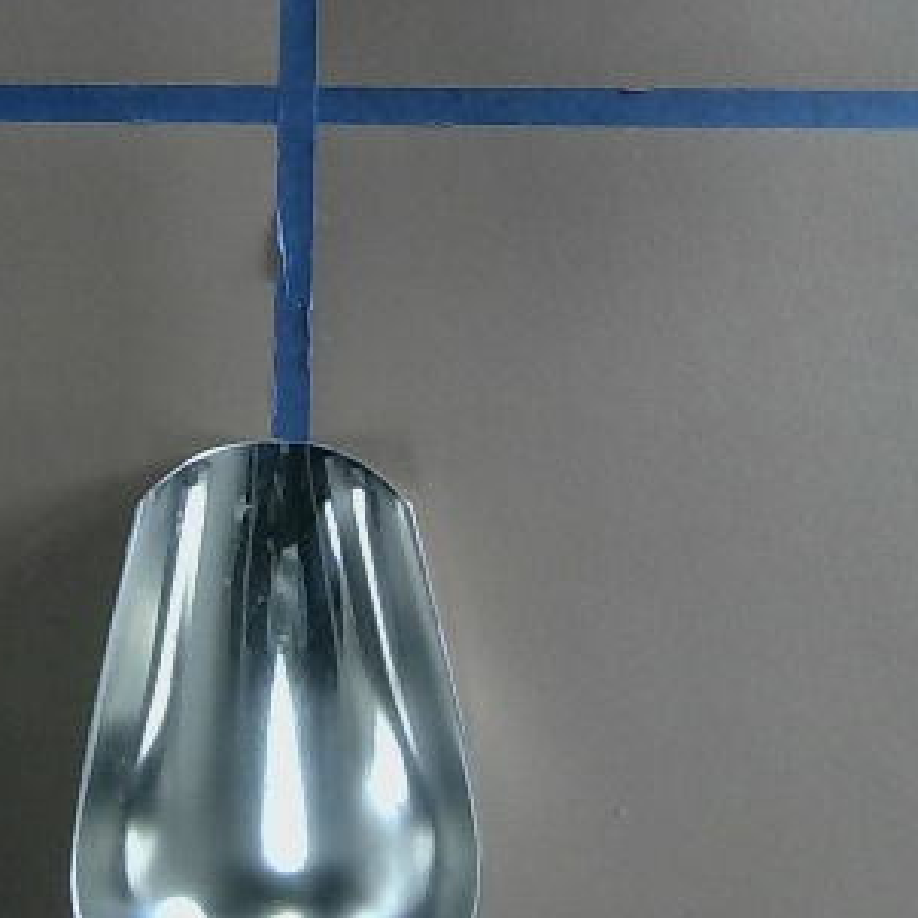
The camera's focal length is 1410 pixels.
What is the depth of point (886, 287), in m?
0.37
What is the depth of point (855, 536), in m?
0.37
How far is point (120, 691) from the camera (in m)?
0.35
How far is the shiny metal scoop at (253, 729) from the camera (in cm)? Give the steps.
Physical span ≈ 9.2 cm
Endpoints: (92, 729), (460, 729)
Span in pixels = 460 - 92 = 368 px
Distance = focal length · physical span / span in pixels = 1410 · 9.2 / 368 = 35.2 cm
